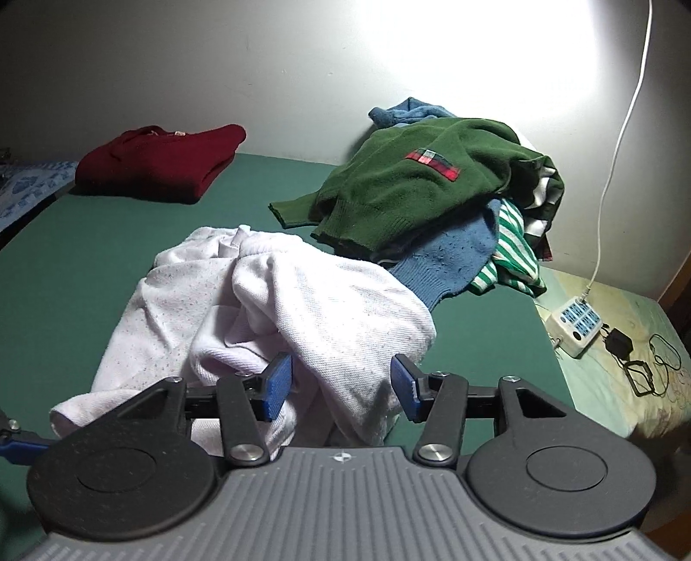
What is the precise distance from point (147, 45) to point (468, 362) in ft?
2.556

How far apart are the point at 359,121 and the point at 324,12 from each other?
0.226m

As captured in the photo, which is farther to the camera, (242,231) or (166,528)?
(242,231)

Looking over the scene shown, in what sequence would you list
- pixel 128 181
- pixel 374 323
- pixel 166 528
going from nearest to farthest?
pixel 166 528 → pixel 374 323 → pixel 128 181

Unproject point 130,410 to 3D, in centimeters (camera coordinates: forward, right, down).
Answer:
(6.6, -5.6, 3.4)

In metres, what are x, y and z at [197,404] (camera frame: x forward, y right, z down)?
(0.083, -0.043, 0.037)

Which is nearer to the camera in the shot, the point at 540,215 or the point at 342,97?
the point at 540,215

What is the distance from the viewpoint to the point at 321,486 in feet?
0.155

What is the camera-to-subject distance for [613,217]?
61.5 cm

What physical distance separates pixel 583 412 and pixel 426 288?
37.3 centimetres

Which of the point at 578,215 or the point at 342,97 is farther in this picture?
the point at 578,215

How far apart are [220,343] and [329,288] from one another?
0.288 ft

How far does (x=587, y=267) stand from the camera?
0.716 m

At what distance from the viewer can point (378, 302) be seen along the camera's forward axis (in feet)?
0.569

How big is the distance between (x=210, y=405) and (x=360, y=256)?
0.298 metres

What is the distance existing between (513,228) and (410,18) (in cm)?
40.4

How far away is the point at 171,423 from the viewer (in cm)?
6.1

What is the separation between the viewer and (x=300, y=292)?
0.548 ft

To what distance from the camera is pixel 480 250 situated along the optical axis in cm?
37.3

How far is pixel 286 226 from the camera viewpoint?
0.409 metres

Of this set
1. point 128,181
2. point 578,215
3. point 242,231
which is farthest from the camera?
point 578,215

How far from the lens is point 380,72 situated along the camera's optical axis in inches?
19.33

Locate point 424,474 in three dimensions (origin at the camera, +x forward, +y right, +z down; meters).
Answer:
(0.049, 0.015, 0.035)
